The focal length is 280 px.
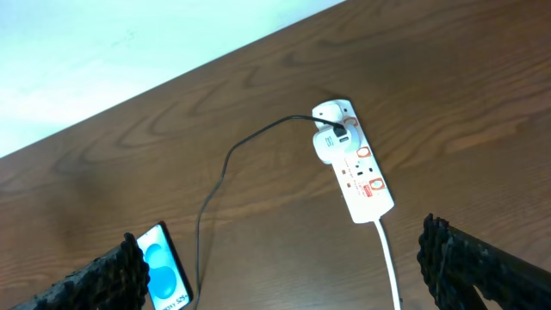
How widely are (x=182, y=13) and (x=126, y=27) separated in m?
0.102

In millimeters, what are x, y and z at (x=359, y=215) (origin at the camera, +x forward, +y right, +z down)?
(420, 130, 93)

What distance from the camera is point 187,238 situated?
524mm

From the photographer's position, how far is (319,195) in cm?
46.9

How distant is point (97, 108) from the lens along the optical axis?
2.204ft

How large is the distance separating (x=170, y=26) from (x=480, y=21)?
540mm

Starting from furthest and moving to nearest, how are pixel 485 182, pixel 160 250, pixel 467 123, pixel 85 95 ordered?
pixel 85 95 → pixel 160 250 → pixel 467 123 → pixel 485 182

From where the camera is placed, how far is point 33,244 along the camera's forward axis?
641mm

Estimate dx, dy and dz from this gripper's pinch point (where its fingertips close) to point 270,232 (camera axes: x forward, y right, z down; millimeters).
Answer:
(383, -3, 101)

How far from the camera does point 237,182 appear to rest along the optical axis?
1.713 feet

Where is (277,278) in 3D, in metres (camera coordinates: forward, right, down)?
(0.454, 0.008, 0.204)

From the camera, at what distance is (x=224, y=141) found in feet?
1.822

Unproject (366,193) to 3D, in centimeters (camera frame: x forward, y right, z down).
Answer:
(42.4, 14.2, 6.0)

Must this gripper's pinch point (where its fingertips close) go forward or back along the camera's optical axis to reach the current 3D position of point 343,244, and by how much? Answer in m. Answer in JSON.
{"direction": "forward", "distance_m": 0.342}

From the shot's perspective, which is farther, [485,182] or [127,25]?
[127,25]

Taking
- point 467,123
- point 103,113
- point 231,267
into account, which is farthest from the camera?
point 103,113

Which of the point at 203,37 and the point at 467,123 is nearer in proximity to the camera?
the point at 467,123

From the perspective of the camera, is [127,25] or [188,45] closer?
[127,25]

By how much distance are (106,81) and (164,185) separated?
0.262 meters

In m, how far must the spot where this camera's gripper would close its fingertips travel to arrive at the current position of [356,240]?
0.375

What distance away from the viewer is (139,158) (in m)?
0.611

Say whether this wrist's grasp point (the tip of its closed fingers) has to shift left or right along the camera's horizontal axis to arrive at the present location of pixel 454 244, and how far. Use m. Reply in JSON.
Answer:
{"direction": "right", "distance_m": 0.050}

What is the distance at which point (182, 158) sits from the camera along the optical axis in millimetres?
576

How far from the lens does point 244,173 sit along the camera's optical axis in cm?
52.3

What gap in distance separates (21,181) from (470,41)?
1.041m

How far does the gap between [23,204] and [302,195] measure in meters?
0.704

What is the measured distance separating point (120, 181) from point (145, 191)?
0.074 metres
